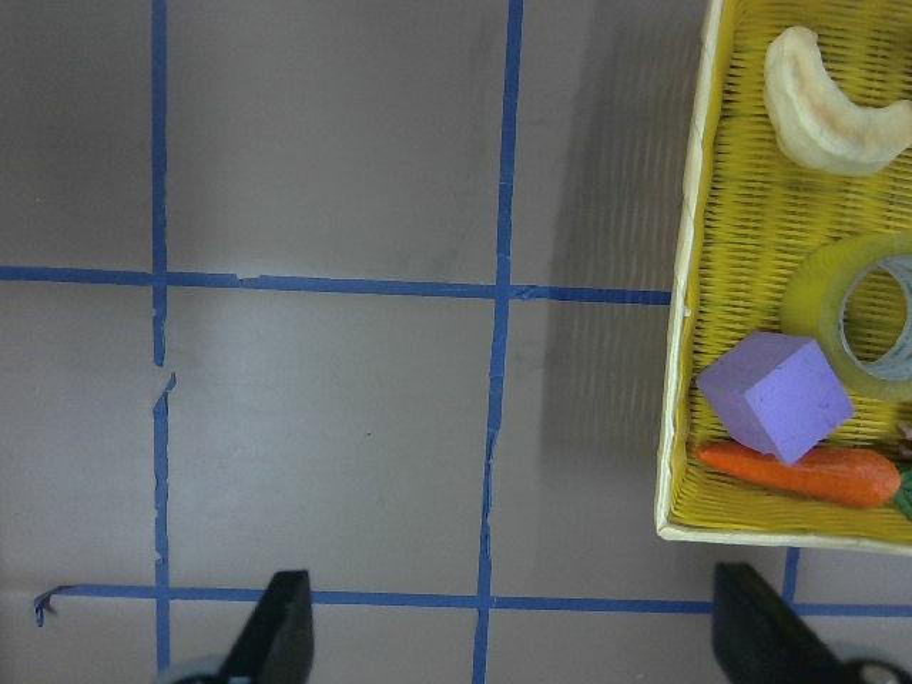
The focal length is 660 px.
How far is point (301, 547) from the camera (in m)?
0.50
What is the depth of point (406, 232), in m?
0.47
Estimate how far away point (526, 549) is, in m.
0.50
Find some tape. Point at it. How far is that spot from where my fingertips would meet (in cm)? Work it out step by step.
Where the fingertips would meet: at (508, 582), depth ≈ 16.0 cm
Tape: at (824, 281), depth ≈ 43.5 cm
Ahead = object depth − fingertip depth = 43.5 − 16.0 = 27.5 cm
Right of the fingertips ≈ 22.9 cm
Down from the fingertips ≈ -10.0 cm
Distance = √(ahead² + right² + down²) = √(27.5² + 22.9² + (-10.0)²) = 37.2 cm
